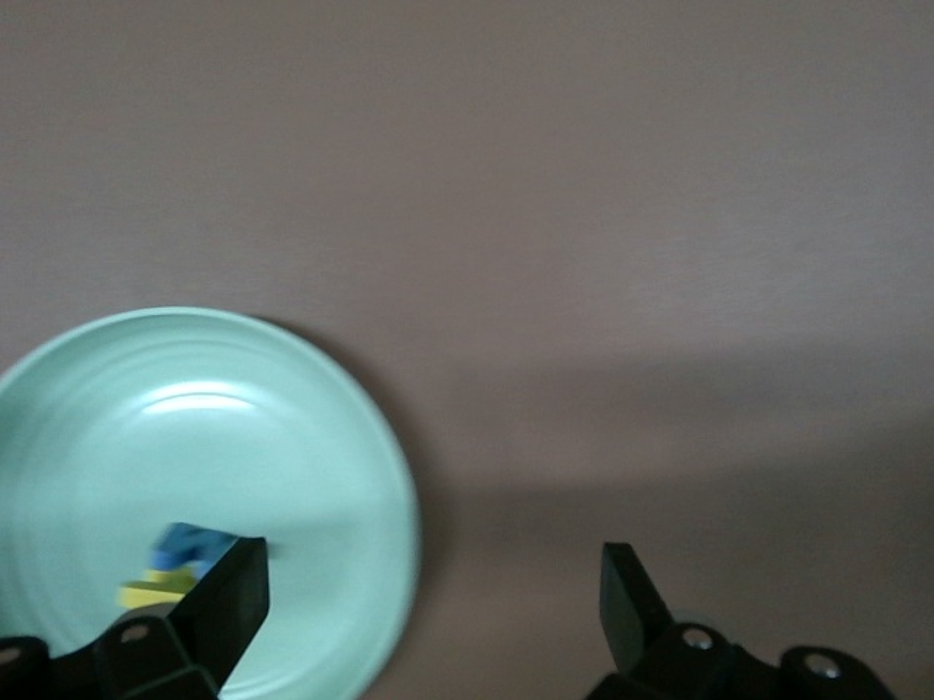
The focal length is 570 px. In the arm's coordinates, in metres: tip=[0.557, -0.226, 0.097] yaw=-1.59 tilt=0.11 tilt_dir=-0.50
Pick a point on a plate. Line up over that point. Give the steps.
Plate: at (151, 419)
Going straight down, the gripper lands at: (439, 489)
Gap right in the image ≈ -0.133 m
Gap up in the image ≈ 0.035 m
Image right, in the arm's axes = (cos(yaw), sin(yaw)) = (cos(-1.59), sin(-1.59)) = (-0.019, -1.000)
Image up, in the arm's axes = (-sin(yaw), cos(yaw)) = (1.000, -0.019)
Move = gap right · image right + gap up · image up = -0.133 · (-0.019, -1.000) + 0.035 · (1.000, -0.019) = (0.038, 0.132) m
New position = tip + move = (0.557, -0.226) + (0.038, 0.132) = (0.595, -0.094) m
Distance to move = √(0.038² + 0.132²) = 0.137 m
Lined up to begin with (within 0.02 m)? 0.137 ≥ 0.02, so no
